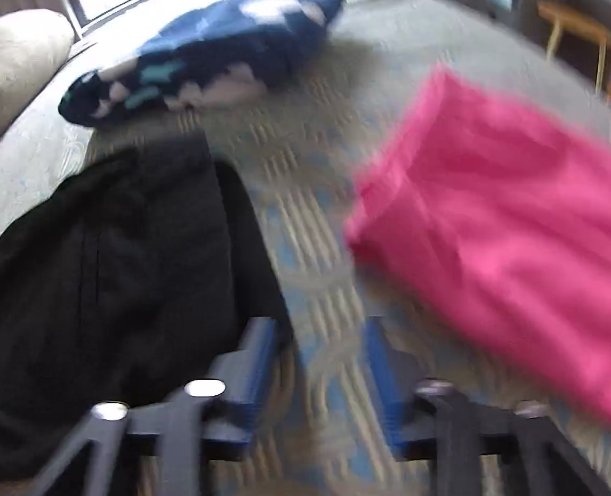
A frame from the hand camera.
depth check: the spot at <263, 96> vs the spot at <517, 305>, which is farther The spot at <263, 96>.
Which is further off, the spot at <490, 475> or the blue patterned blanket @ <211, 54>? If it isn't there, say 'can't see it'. The blue patterned blanket @ <211, 54>.
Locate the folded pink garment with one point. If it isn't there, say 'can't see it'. <547, 273>
